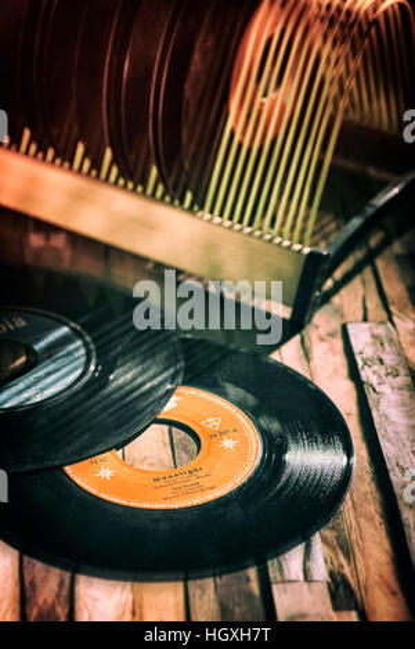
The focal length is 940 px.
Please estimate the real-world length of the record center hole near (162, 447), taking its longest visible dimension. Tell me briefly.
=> Roughly 3.9 cm.
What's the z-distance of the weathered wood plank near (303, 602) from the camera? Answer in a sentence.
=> The camera is 39.5 cm from the weathered wood plank near (303, 602).
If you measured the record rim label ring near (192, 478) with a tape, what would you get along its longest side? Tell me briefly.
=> Roughly 8.3 cm.
